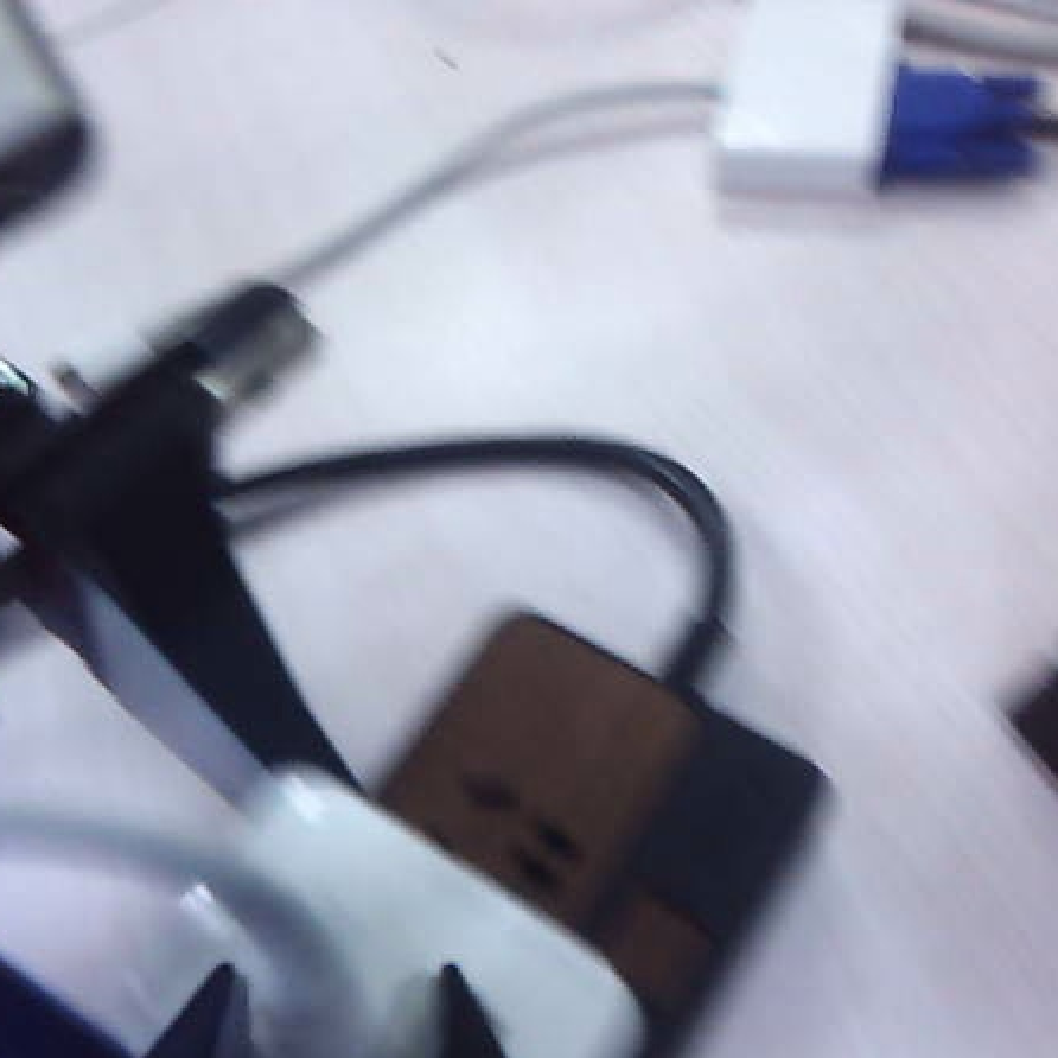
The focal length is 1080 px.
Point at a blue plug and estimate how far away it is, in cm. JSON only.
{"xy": [959, 124], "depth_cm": 26.5}
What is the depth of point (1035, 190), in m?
0.269
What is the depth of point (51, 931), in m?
0.239
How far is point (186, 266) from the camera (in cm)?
31.7
